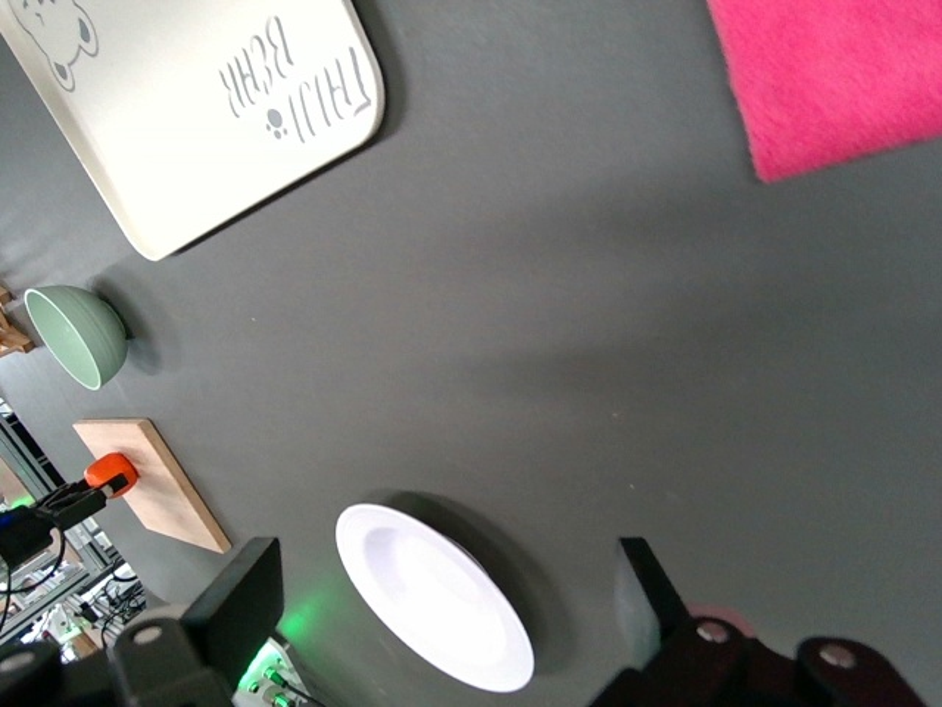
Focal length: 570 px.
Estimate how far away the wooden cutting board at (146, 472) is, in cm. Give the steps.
Actual span ~ 25.3 cm
Edges: (108, 419), (198, 545)
Apparent span = sqrt((198 - 108)**2 + (545 - 419)**2) = 155 px
Depth = focal length * actual span / apparent span = 570 * 25.3 / 155 = 93.0 cm
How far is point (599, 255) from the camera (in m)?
0.288
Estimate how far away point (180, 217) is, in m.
0.491
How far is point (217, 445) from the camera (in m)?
0.712
